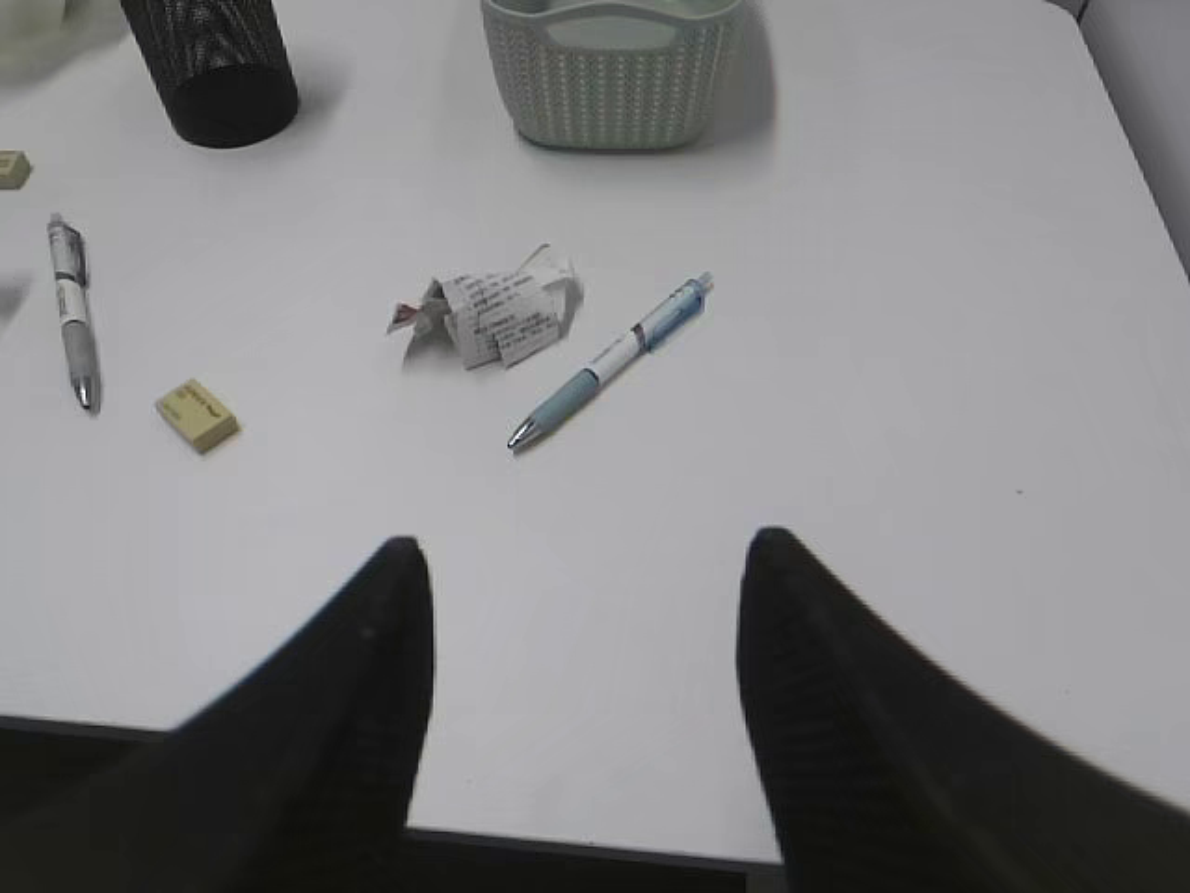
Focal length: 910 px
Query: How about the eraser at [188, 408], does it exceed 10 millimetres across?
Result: yes
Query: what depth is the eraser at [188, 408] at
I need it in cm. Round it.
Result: 41 centimetres
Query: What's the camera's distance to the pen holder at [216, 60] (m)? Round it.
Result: 0.51 metres
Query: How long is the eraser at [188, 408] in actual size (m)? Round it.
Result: 0.03 metres
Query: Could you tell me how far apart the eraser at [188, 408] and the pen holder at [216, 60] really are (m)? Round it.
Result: 0.22 metres
